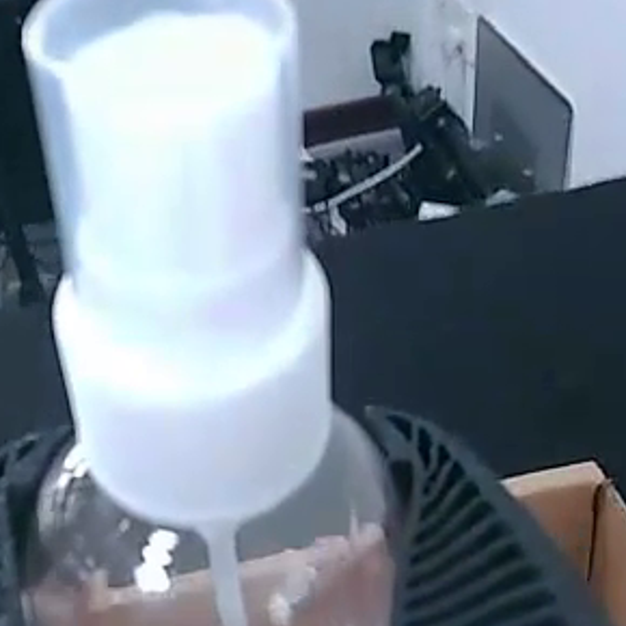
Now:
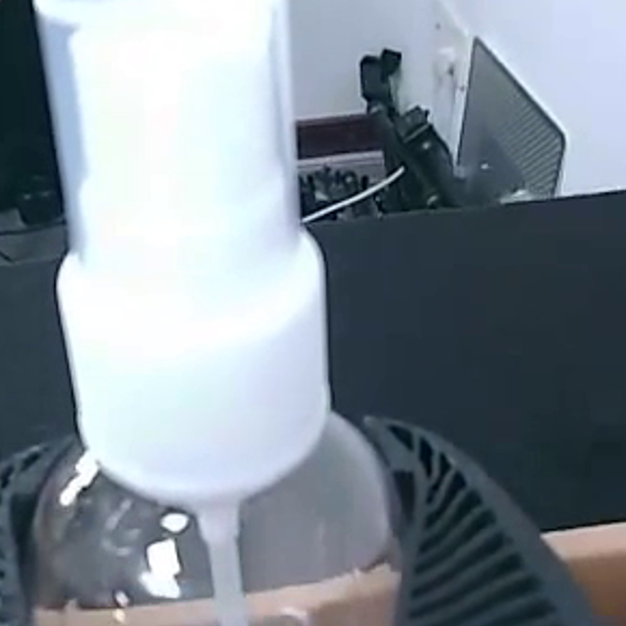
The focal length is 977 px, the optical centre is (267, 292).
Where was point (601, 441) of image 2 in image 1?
[568, 403]
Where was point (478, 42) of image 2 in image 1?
[482, 20]
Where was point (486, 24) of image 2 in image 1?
[490, 4]
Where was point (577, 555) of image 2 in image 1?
[528, 491]
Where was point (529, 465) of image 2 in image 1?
[510, 427]
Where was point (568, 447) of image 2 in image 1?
[541, 411]
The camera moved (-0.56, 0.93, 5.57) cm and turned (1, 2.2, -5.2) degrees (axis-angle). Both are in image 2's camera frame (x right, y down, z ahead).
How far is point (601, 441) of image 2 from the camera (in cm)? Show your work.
Same point in image 1: (568, 403)
Lens distortion: small
Without the rotation = (568, 403) rotated by (-1, -2.2, 5.2) degrees = (516, 444)
Shift in x = 516 - 601 = -85 px
Pixels from centre = 516 - 267 = 249 px
Depth = (focal length × move right - pixels from centre × move ahead) / shift = (977 × (-0.56) - 249 × 5.57) / (-85) = (-547.12 - 1386.93) / (-85) = -1934.05 / (-85) = 22.8 cm
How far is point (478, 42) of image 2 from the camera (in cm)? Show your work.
Same point in image 1: (482, 20)
Lens distortion: small
Without the rotation = (482, 20) rotated by (-1, -2.2, 5.2) degrees = (465, 59)
Shift in y = 59 - 42 = 17 px
Pixels from centre = 59 - 292 = -233 px
Depth = (focal length × move down - pixels from centre × move ahead) / shift = (977 × 0.93 - (-233) × 5.57) / 17 = (908.61 - (-1297.81)) / 17 = 2206.42 / 17 = 129.8 cm
